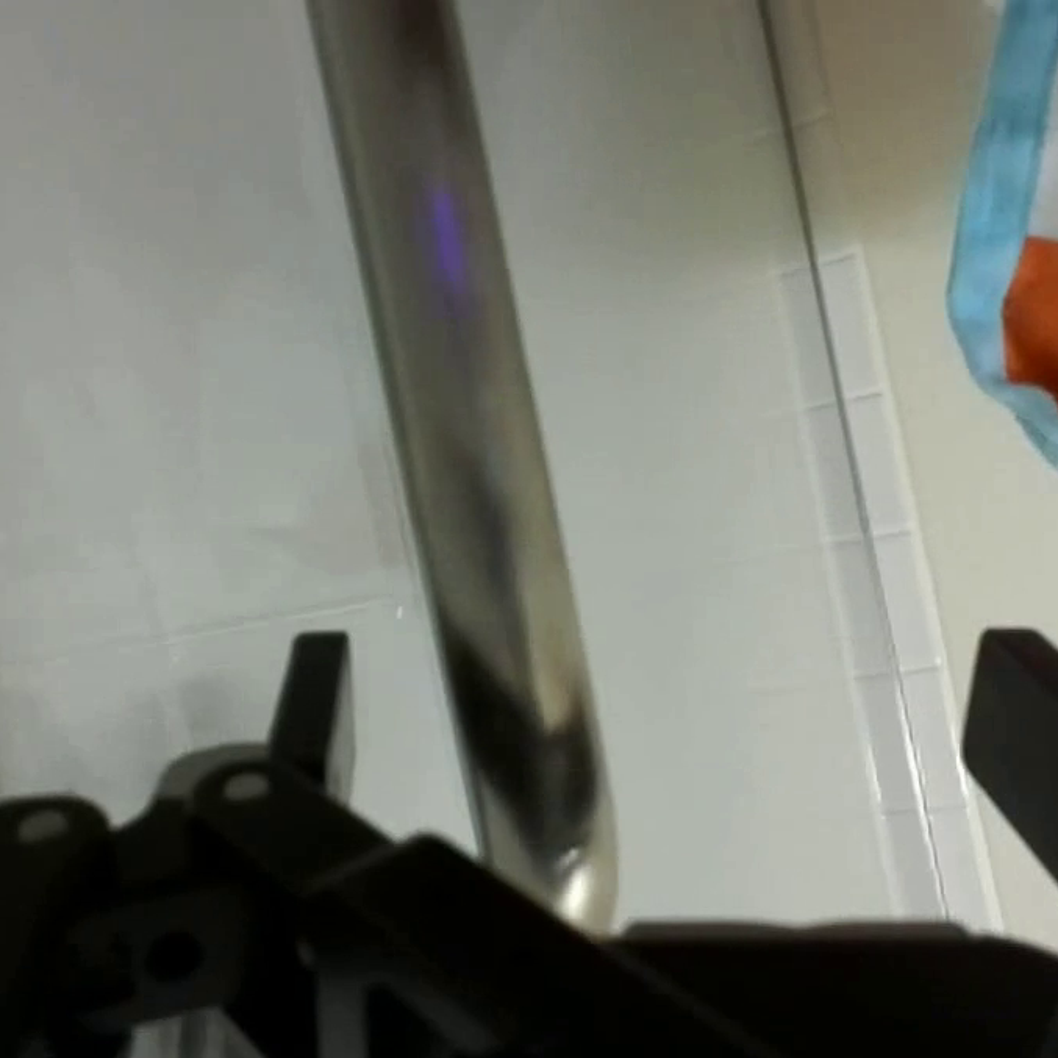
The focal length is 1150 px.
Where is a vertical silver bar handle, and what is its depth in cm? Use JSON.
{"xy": [458, 414], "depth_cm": 15.1}
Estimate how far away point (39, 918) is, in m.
0.095
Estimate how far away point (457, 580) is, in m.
0.154
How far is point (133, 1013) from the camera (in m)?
0.115
